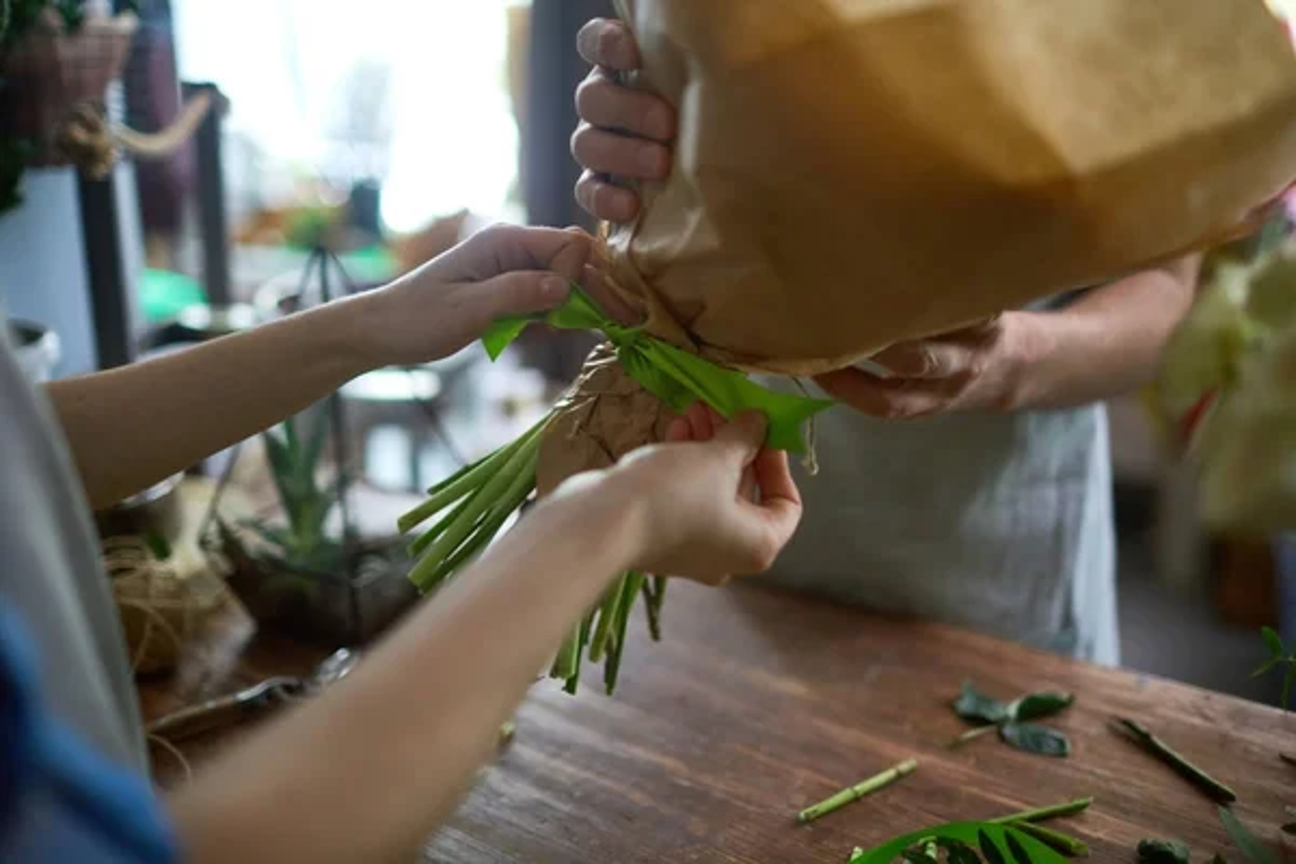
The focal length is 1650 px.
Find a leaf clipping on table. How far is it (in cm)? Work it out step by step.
Position in the image: (1014, 720)
Edges: (953, 707), (1070, 741)
Size in the image = sqrt((1070 - 953)^2 + (741 - 707)^2) = 122 px
Real size: about 7.8 cm
Depth = focal length * real size / size in the image = 1650 * 7.8 / 122 = 105.5 cm
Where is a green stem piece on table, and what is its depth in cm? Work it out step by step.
Position in the image: (856, 791)
Edges: (798, 819), (916, 763)
Size in the image = sqrt((916 - 798)^2 + (819 - 763)^2) = 131 px
Real size: about 7.7 cm
Depth = focal length * real size / size in the image = 1650 * 7.7 / 131 = 97.0 cm
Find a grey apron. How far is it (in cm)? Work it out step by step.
Position in the image: (968, 523)
Edges: (804, 493), (1111, 549)
Size in the image = sqrt((1111 - 804)^2 + (549 - 493)^2) = 312 px
Real size: about 23.6 cm
Depth = focal length * real size / size in the image = 1650 * 23.6 / 312 = 124.8 cm
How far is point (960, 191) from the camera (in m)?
0.762
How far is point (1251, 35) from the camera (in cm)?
78.7
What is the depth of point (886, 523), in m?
1.245
